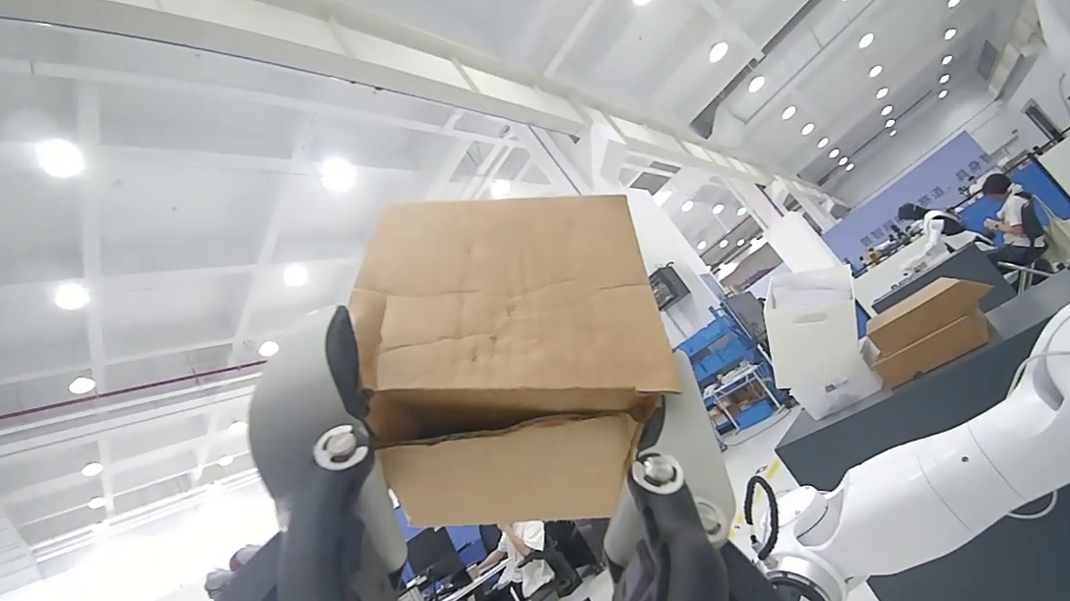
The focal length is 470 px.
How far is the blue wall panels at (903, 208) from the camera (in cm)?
624.5
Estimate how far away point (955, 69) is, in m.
6.939
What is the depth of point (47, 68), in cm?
364.9
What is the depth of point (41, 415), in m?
5.939
